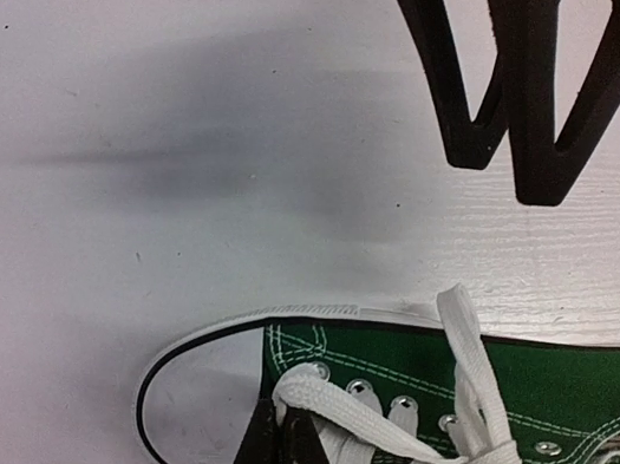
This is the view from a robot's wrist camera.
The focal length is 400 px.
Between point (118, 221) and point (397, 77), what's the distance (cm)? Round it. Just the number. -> 18
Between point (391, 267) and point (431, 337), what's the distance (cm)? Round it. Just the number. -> 5
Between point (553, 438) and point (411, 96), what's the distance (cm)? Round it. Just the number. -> 18
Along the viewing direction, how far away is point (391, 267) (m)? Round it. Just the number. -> 0.19
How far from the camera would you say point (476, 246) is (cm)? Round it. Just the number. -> 19
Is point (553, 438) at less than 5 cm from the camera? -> no
